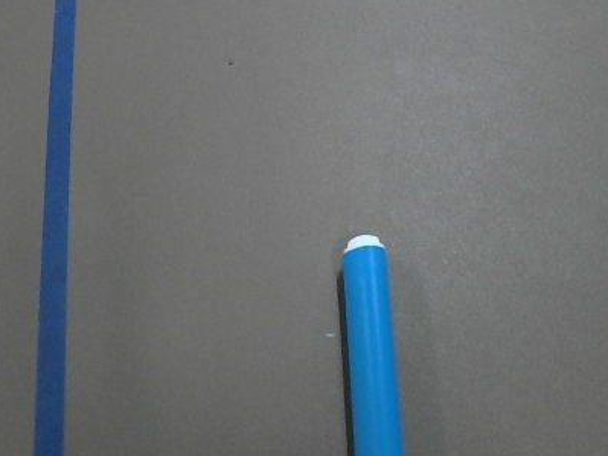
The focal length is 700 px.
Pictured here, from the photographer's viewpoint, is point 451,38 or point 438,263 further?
point 451,38

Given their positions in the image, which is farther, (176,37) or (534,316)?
(176,37)

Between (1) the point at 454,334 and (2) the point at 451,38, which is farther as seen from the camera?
(2) the point at 451,38

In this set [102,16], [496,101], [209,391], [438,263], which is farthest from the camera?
[102,16]

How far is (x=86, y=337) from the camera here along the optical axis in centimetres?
24.5

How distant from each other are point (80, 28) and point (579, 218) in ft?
0.741

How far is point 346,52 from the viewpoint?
0.995ft

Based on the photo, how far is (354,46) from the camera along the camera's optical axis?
1.001ft

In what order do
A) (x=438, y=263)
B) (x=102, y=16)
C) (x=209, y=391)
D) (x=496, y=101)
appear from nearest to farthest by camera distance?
1. (x=209, y=391)
2. (x=438, y=263)
3. (x=496, y=101)
4. (x=102, y=16)

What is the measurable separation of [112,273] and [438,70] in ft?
0.516

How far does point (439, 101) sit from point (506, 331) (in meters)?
0.099

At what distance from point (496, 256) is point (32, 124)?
0.193m

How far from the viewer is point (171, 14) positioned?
315mm

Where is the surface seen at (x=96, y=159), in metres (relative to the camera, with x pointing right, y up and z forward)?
(-0.084, 0.028, 0.280)

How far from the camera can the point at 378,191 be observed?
0.272m

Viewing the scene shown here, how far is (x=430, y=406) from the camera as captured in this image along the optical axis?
0.769ft

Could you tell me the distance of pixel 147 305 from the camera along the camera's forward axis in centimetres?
25.1

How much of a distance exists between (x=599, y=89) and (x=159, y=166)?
18.1 centimetres

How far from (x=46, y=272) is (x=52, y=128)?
0.066 meters

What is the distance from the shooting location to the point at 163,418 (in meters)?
0.233

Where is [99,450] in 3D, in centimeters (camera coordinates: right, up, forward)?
(-6.7, -7.3, 22.8)

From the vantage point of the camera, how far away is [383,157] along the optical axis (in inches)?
10.97

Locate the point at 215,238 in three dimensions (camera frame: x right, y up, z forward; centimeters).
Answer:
(-3.3, -0.4, 26.3)
